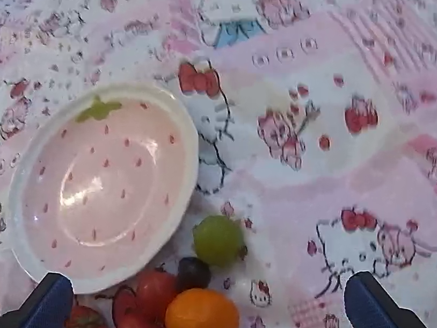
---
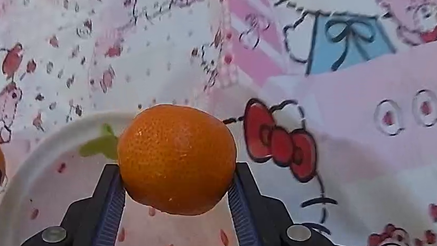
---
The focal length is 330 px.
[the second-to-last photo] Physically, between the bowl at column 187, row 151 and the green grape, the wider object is the bowl.
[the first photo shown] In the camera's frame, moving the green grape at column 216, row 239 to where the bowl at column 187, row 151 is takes 0.022 meters left, 0.059 meters up and 0.050 meters forward.
